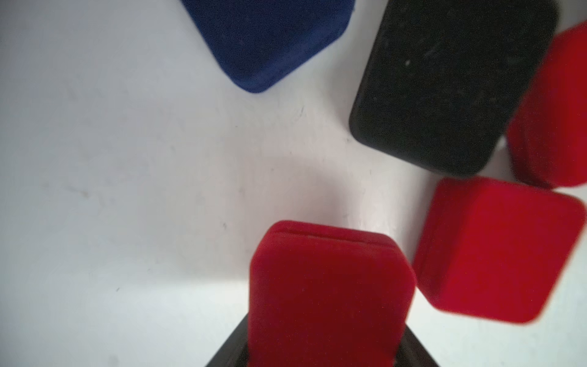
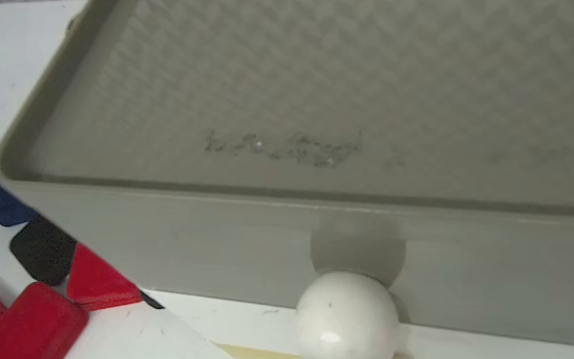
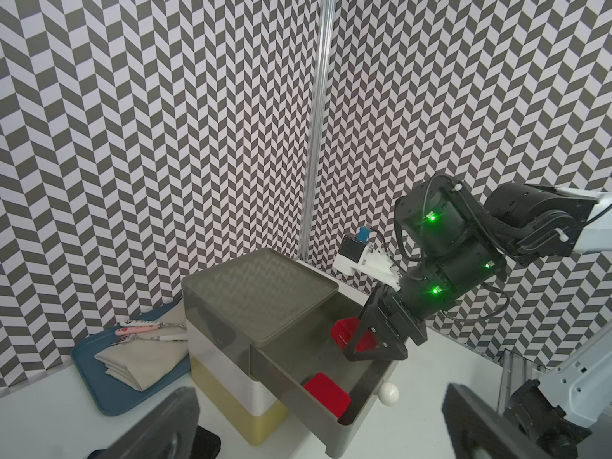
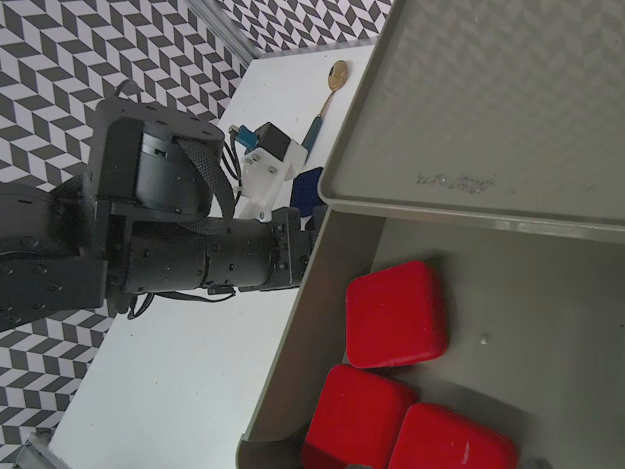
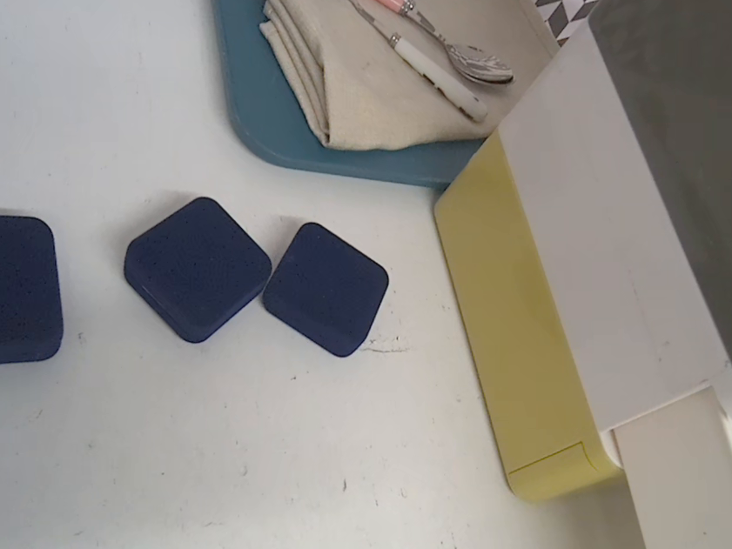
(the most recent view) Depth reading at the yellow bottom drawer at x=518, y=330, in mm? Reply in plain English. It's about 334 millimeters away.
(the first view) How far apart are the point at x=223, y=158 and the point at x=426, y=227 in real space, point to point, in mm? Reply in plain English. About 108 millimeters apart.
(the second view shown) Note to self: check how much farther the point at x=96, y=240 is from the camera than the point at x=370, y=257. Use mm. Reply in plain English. 28 millimeters more distance.
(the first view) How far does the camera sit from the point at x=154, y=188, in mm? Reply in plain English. I'd say 107 millimeters.
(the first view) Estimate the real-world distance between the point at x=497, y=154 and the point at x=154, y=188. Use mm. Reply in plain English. 173 millimeters or so.
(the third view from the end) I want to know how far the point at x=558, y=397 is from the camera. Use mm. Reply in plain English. Around 358 millimeters.
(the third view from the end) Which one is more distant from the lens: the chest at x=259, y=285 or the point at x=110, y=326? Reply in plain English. The point at x=110, y=326 lies farther out.
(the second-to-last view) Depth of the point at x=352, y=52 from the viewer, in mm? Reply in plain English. It's 633 millimeters away.
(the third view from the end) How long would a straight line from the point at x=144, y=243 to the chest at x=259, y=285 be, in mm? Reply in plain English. They're about 305 millimeters apart.
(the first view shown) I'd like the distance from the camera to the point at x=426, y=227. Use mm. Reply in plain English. I'd say 106 millimeters.
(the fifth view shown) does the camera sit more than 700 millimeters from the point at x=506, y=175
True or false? false
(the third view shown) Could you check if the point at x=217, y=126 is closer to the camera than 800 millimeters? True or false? true
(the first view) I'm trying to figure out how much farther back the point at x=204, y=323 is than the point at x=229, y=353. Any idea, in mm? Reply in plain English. About 63 millimeters.
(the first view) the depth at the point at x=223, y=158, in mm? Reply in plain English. 102 millimeters or so.
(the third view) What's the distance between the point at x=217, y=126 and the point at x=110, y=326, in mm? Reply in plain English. Roughly 482 millimeters.
